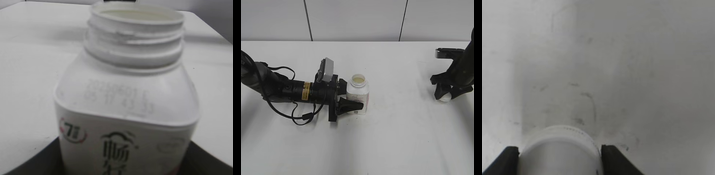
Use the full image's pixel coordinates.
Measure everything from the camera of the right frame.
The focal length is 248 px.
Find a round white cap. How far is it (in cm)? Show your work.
Location: (560, 171)
Edge pixels: (518, 170), (602, 170)
Span in the image = 602 - 518 = 84 px
True span ≈ 3.7 cm
Distance from the camera = focal length * true span / span in the image = 248 * 3.7 / 84 = 10.9 cm
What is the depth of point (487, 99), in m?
0.13
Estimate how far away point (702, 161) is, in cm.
13.3
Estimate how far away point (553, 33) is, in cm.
11.9
